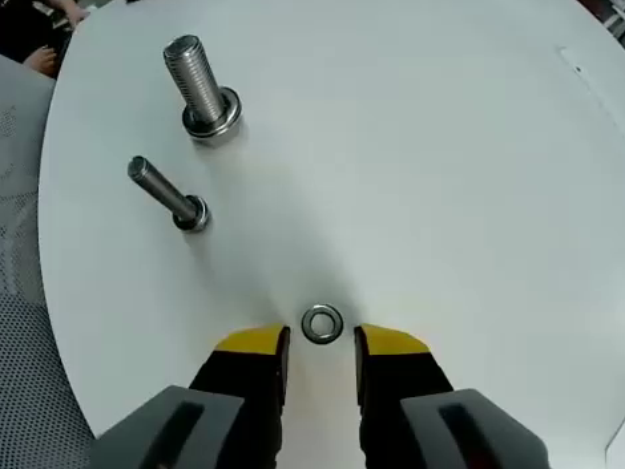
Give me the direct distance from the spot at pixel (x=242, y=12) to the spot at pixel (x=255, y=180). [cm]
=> 18.9
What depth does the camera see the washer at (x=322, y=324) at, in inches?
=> 5.1
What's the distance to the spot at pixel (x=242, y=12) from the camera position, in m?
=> 0.199
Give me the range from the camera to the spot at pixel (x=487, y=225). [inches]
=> 5.6
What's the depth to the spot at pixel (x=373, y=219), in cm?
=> 14.4
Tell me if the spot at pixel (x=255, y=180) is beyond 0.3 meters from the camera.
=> no
